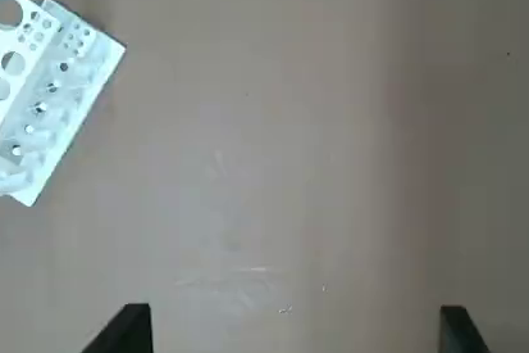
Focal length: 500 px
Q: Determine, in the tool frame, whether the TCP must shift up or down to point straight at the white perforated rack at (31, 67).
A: Up
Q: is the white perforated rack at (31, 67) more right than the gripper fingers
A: No
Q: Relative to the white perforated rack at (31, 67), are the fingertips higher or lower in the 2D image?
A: Lower
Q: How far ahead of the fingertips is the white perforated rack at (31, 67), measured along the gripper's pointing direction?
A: About 319 millimetres
